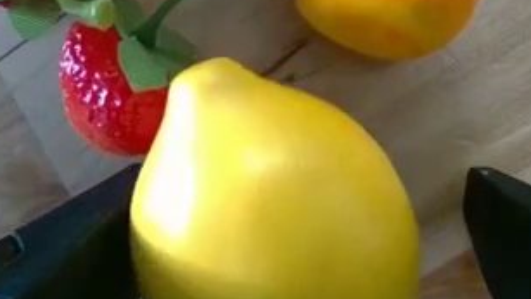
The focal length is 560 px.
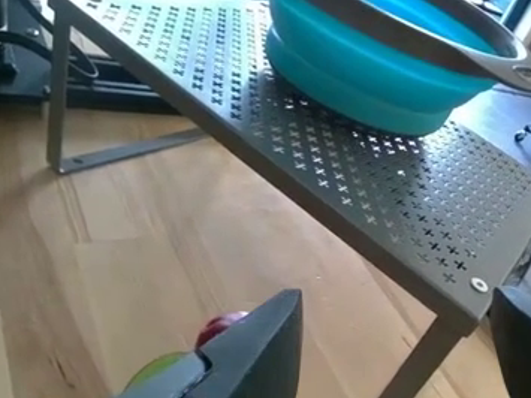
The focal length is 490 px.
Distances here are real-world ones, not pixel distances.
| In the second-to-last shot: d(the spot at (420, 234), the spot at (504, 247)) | 0.024 metres |
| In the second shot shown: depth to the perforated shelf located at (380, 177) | 0.274 metres |
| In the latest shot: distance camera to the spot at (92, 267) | 0.344 metres |
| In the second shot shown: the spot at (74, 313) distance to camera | 0.313 metres |
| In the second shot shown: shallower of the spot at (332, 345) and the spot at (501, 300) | The spot at (501, 300) |
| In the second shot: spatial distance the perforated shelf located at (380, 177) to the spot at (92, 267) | 0.200 metres |
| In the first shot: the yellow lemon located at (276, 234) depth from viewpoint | 0.073 metres |
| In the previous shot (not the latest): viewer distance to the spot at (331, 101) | 0.111 metres |
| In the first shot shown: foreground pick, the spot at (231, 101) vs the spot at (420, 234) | The spot at (231, 101) |
